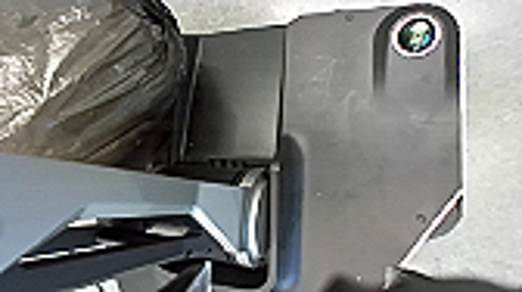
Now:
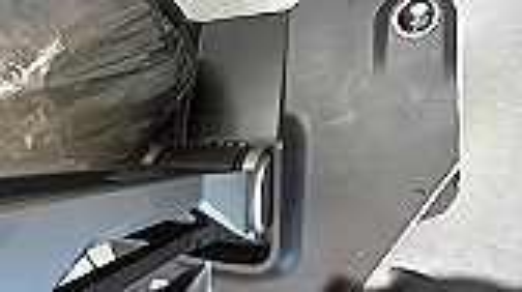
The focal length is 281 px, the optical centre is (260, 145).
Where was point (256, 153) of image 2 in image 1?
[253, 176]
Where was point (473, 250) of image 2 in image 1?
[481, 265]
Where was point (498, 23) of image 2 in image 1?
[506, 31]
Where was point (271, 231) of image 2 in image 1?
[268, 256]
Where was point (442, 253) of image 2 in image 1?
[448, 267]
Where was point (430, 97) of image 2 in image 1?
[431, 119]
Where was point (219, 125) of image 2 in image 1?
[216, 144]
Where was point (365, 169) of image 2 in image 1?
[364, 192]
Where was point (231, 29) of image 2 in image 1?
[229, 44]
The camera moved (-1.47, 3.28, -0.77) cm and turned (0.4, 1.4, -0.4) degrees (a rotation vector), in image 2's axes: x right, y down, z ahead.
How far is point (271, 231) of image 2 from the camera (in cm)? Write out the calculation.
In image 1: (268, 256)
Lens distortion: small
Corrected for the turn = (268, 256) rotated by (-0.4, -1.4, 0.4) degrees = (260, 258)
Shift in y = 258 - 231 = 27 px
Pixels from centre = 258 - 145 = 113 px
Depth = (focal length * move down - pixels from centre * move ahead) / shift = (281 * 3.28 - 113 * (-0.77)) / 27 = (921.68 - (-87.01)) / 27 = 1008.69 / 27 = 37.4 cm
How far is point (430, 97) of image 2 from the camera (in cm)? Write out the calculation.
In image 1: (431, 119)
Lens distortion: small
Corrected for the turn = (431, 119) rotated by (-0.4, -1.4, 0.4) degrees = (422, 122)
Shift in y = 122 - 97 = 25 px
Pixels from centre = 122 - 145 = -23 px
Depth = (focal length * move down - pixels from centre * move ahead) / shift = (281 * 3.28 - (-23) * (-0.77)) / 25 = (921.68 - 17.71) / 25 = 903.97 / 25 = 36.2 cm
